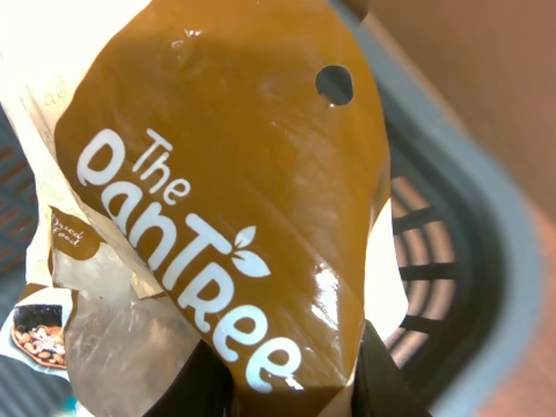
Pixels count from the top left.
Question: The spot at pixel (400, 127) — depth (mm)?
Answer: Its depth is about 215 millimeters.

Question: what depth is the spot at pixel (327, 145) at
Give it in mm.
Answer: It's 70 millimeters away.

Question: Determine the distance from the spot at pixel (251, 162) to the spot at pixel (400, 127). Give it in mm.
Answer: Somewhere around 169 millimeters.

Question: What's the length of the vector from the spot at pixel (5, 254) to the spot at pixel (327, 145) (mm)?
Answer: 377 millimeters or so.

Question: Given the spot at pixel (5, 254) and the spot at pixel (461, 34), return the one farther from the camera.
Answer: the spot at pixel (461, 34)

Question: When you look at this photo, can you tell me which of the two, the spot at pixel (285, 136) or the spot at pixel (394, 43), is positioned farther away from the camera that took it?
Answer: the spot at pixel (394, 43)

